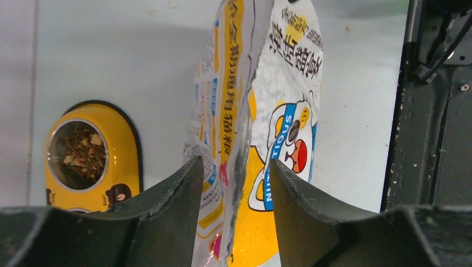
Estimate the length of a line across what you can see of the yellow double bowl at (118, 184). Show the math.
Actual span: about 18.4 cm
Edges: (44, 159), (140, 154)
Span in the image = sqrt((140 - 44)^2 + (159 - 154)^2) = 96 px
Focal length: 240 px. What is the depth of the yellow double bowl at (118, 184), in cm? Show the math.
Depth = focal length * actual span / span in the image = 240 * 18.4 / 96 = 46.0 cm
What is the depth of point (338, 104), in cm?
38.4
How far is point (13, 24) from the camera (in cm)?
48.3
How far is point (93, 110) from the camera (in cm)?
45.7
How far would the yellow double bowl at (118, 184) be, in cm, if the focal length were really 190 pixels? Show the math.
Depth = focal length * actual span / span in the image = 190 * 18.4 / 96 = 36.4 cm
